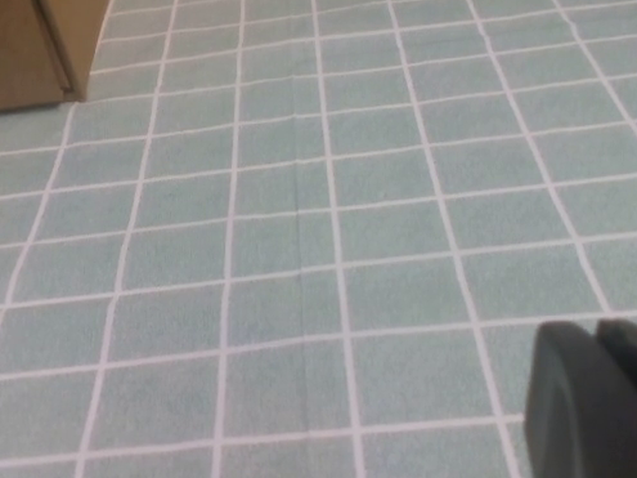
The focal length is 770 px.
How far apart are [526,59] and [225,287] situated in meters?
0.223

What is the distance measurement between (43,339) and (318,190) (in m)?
0.140

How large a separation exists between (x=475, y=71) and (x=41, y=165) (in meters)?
0.239

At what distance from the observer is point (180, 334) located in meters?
0.306

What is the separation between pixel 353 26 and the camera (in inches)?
19.16

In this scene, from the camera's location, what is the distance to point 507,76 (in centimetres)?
42.3

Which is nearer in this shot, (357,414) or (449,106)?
(357,414)

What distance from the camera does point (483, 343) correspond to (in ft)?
0.943

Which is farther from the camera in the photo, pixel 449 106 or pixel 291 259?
pixel 449 106

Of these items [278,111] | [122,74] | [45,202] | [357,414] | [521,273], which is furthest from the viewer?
[122,74]

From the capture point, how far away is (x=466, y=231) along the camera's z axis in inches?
13.16

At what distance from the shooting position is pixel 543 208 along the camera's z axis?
13.41 inches

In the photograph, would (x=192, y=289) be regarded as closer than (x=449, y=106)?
Yes

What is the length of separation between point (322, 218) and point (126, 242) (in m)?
0.090

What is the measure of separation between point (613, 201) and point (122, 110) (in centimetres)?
26.5

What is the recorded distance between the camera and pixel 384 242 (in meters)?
0.334

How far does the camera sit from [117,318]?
1.039ft

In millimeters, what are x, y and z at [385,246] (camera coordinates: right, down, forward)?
(29, 3, 332)

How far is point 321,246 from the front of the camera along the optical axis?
1.104 feet

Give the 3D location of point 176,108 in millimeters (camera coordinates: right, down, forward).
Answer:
(-80, -74, 436)

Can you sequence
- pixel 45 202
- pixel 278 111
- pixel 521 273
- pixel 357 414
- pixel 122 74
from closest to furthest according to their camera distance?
pixel 357 414, pixel 521 273, pixel 45 202, pixel 278 111, pixel 122 74

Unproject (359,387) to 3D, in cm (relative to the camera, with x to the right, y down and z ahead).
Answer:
(1.5, 5.3, 27.8)

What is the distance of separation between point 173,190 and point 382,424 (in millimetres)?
171
